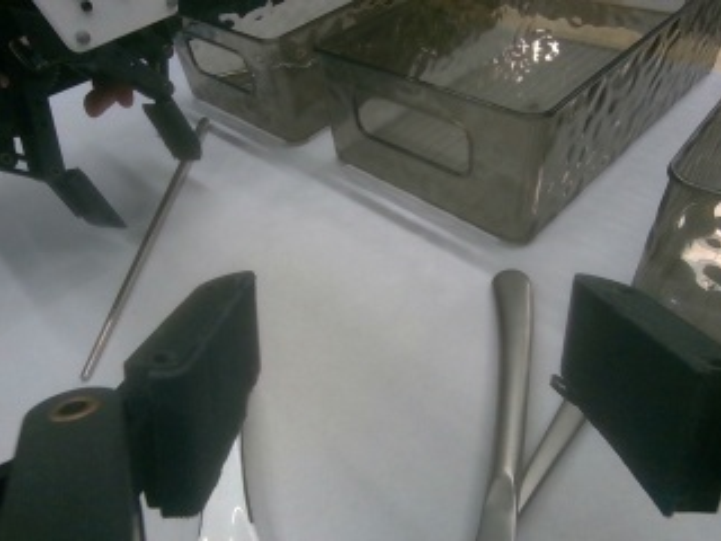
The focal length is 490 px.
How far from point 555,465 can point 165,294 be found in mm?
208

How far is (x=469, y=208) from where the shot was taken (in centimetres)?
26.5

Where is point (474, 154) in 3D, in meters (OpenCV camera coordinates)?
(0.056, -0.057, 0.238)

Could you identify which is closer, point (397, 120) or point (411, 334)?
point (411, 334)

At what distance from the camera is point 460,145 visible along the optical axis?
0.262m

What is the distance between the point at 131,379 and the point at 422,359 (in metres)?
0.164

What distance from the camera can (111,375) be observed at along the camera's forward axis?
23.4cm

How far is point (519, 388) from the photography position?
0.658 feet

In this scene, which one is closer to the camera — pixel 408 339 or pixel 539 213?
pixel 408 339

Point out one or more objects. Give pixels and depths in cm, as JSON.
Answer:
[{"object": "metal spoon handle", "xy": [508, 395], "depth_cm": 20.0}]

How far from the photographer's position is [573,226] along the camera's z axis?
0.265m

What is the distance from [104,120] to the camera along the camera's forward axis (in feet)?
1.398

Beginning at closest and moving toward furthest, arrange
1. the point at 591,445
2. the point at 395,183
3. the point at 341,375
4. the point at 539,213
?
the point at 591,445
the point at 341,375
the point at 539,213
the point at 395,183

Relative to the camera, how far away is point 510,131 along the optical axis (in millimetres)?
214

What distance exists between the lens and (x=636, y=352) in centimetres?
8.0

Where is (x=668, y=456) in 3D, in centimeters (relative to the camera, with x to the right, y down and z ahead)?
(4.7, 2.8, 7.4)

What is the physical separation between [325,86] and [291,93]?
0.043 meters

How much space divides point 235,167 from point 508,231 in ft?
0.646
